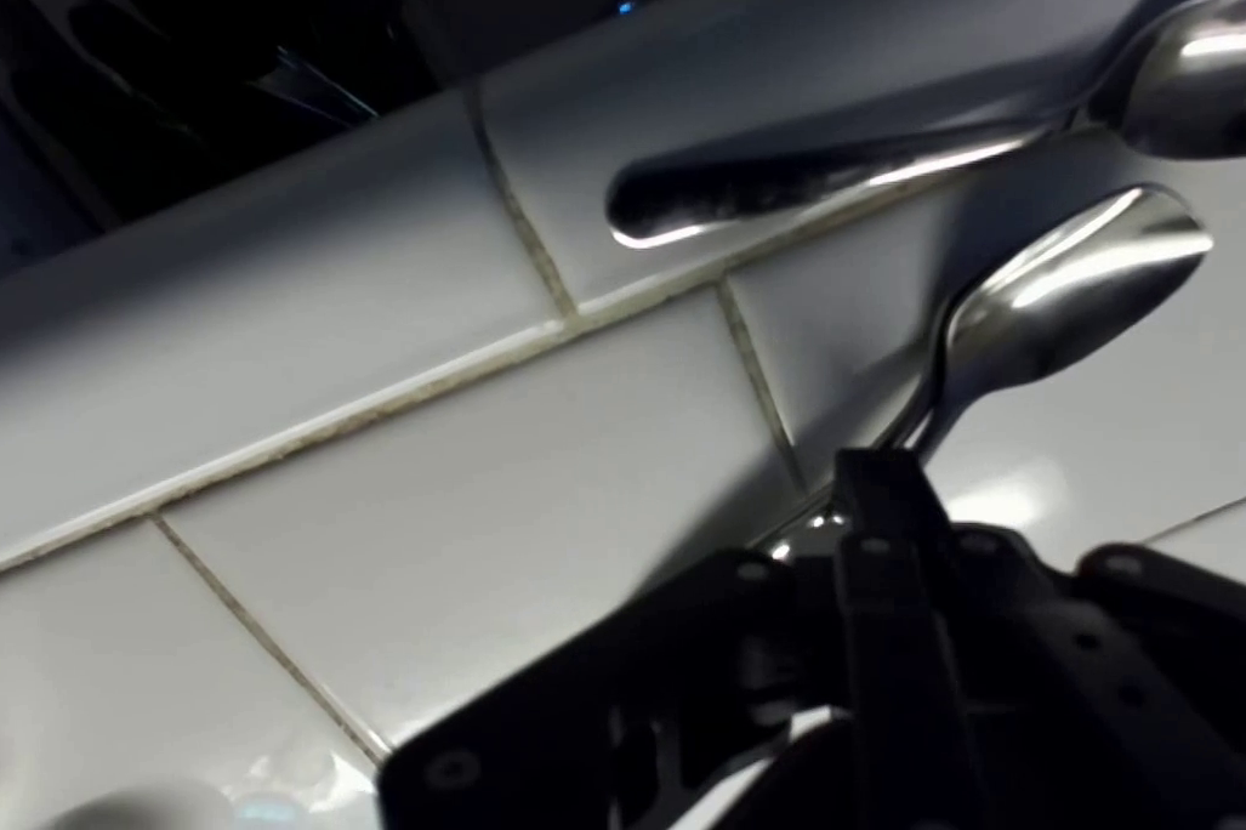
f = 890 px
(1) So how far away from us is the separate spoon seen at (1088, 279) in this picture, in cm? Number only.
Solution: 16.6
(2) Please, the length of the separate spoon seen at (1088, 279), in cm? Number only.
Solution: 6.4
